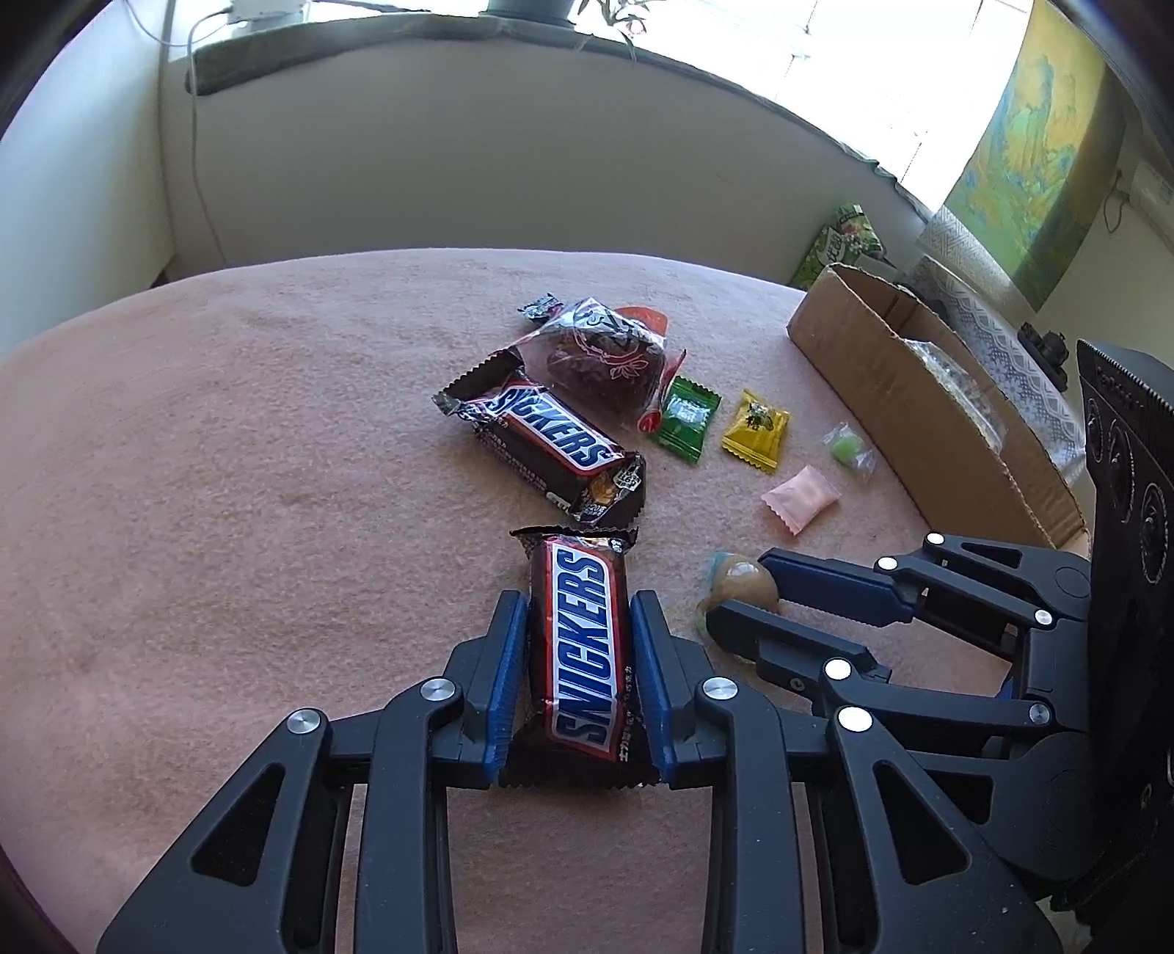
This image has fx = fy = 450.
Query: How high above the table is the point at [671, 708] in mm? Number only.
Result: 50
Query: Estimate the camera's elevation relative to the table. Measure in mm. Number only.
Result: 126
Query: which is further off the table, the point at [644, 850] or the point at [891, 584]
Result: point at [891, 584]
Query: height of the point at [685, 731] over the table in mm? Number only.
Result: 50
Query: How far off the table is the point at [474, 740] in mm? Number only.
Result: 42
